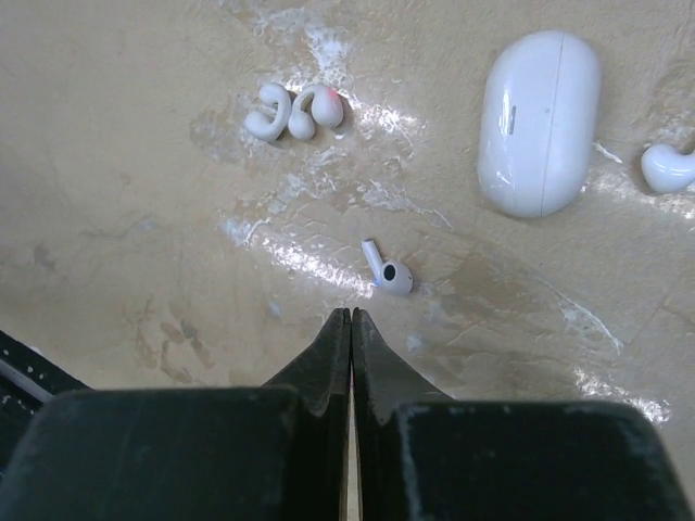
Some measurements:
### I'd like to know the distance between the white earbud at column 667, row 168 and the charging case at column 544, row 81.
The white earbud at column 667, row 168 and the charging case at column 544, row 81 are 53 millimeters apart.

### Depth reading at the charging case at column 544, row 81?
Relative to the camera, the charging case at column 544, row 81 sits at a depth of 148 millimeters.

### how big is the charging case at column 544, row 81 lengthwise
A ruler laid along the charging case at column 544, row 81 would read about 66 millimeters.

